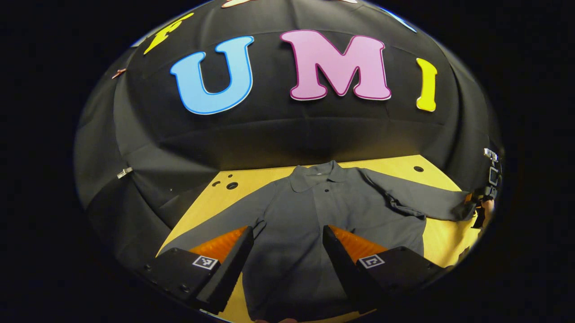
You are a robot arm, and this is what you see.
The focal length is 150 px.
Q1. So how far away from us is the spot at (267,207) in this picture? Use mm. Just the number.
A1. 440

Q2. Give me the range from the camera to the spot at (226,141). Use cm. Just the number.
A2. 54.9

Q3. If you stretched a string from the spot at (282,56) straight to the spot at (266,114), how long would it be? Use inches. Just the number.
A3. 9.3

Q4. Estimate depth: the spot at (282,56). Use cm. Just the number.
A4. 32.0

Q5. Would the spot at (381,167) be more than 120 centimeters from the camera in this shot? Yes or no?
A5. no

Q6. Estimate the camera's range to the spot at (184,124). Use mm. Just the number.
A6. 474

